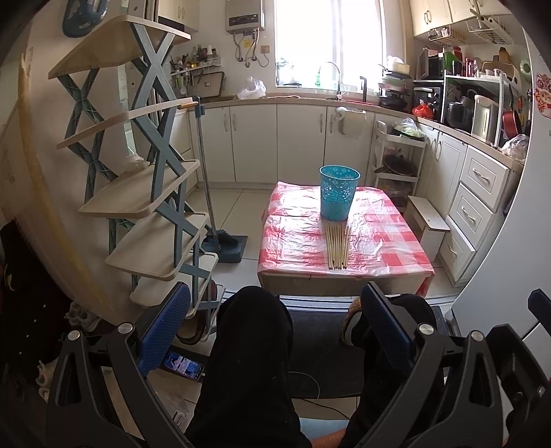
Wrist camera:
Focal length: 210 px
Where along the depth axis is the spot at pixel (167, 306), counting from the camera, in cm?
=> It's roughly 8.4 cm from the lens.
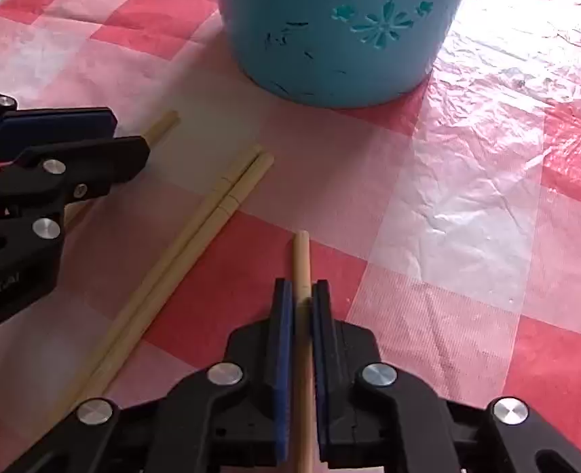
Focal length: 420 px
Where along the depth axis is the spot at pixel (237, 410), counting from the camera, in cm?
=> It's roughly 7.6 cm from the lens.
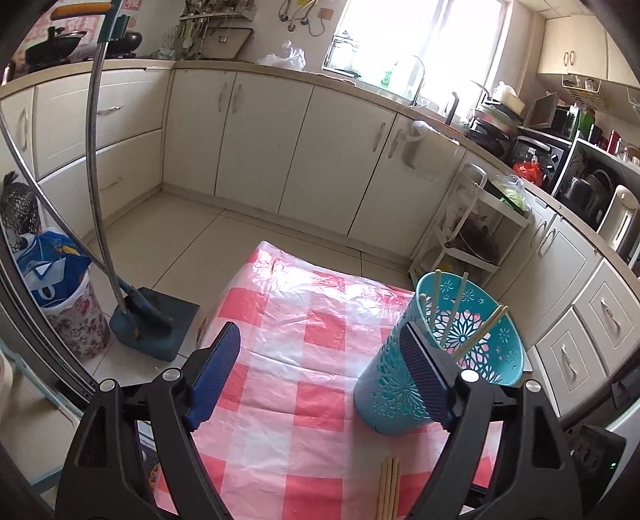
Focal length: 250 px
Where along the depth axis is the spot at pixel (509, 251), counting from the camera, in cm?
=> It's roughly 93.5 cm from the lens.
